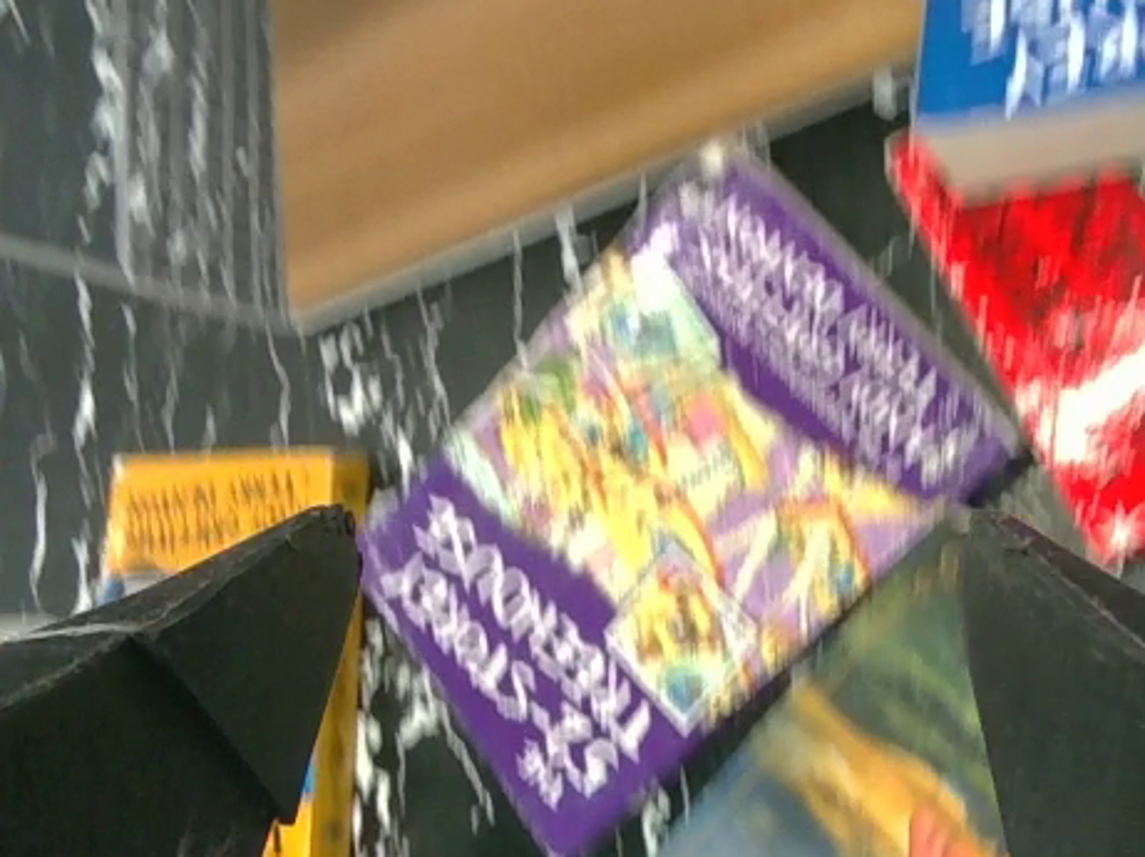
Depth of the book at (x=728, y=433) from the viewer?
Looks like 32.9 centimeters.
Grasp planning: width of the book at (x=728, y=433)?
Best guess: 13.3 centimeters.
